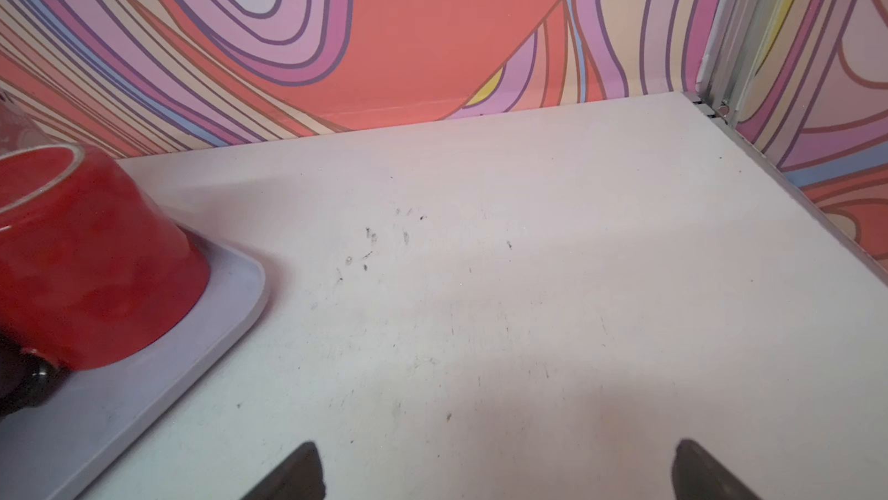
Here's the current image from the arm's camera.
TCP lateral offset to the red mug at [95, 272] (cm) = 19.2 left
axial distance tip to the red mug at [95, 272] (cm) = 9.7
